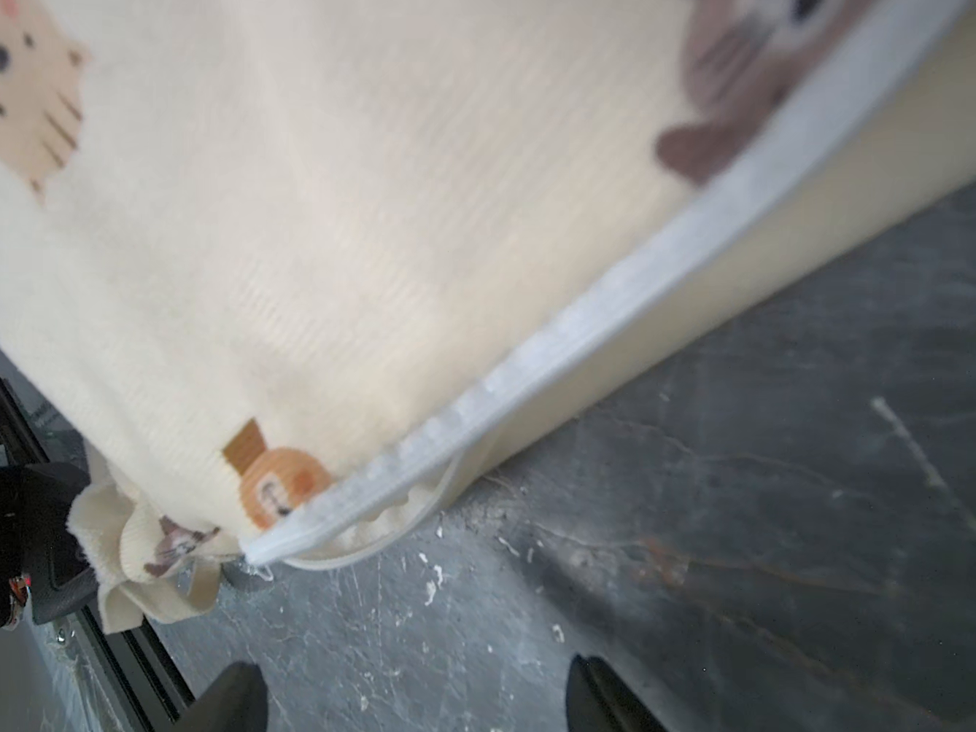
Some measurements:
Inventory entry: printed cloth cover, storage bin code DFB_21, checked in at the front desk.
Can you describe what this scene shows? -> A cream-coloured cloth item printed with cartoon animals and edged with a pale trim fills much of the view. It lies on a dark grey, marbled surface with light veins and scattered white specks. Some dark equipment is partly visible at the left side, and two dark gripper tips show at the bottom.
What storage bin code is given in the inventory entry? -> DFB_21
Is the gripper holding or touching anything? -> No, the gripper's dark tips look open with nothing between them.
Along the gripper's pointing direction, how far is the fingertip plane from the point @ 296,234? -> About 1.9 cm
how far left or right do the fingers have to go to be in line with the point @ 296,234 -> Left: 2.0 cm
